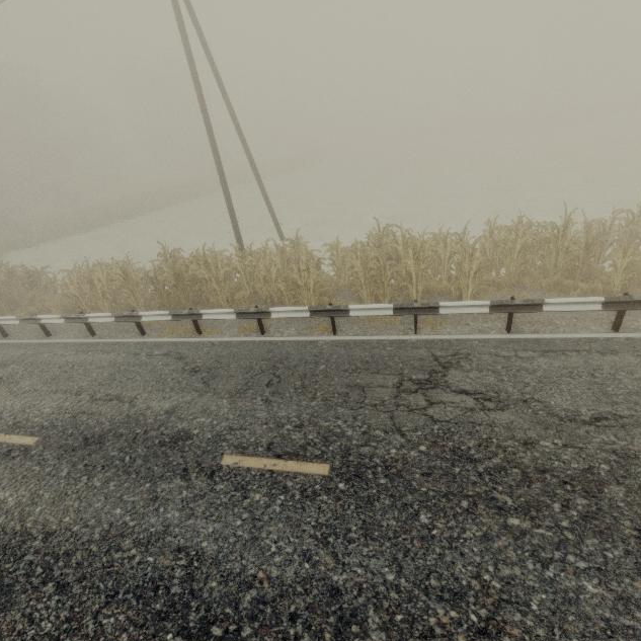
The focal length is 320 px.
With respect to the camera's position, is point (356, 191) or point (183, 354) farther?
point (356, 191)

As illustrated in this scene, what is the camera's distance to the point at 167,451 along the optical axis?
18.3 feet

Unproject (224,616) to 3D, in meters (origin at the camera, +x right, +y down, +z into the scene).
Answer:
(-1.05, 3.22, 3.52)

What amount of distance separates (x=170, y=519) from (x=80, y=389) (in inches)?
190

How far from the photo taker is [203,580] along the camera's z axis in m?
3.83

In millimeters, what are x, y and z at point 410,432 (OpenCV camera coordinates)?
(1427, 1780, 5142)

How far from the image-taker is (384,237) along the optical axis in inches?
429

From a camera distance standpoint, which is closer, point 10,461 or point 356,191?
point 10,461

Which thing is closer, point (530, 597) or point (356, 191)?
point (530, 597)

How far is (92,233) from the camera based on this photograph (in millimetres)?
30184

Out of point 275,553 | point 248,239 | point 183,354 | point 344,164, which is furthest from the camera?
point 344,164

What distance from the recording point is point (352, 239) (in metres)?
17.2

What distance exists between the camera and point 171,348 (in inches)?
342

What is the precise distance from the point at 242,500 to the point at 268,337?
14.6 feet

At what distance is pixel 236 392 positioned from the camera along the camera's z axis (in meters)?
6.65

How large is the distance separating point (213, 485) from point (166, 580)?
1.20 m

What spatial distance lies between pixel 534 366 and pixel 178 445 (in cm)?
661

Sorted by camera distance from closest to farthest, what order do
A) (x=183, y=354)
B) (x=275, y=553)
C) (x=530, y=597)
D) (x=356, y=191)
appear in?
(x=530, y=597)
(x=275, y=553)
(x=183, y=354)
(x=356, y=191)

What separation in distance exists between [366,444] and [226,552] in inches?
93.2

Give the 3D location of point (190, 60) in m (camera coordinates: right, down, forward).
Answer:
(-4.46, -8.96, 11.14)

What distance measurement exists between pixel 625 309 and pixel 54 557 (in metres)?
10.2

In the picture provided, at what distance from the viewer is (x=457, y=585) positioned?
3.43 meters

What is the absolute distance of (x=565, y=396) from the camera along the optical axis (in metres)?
5.32
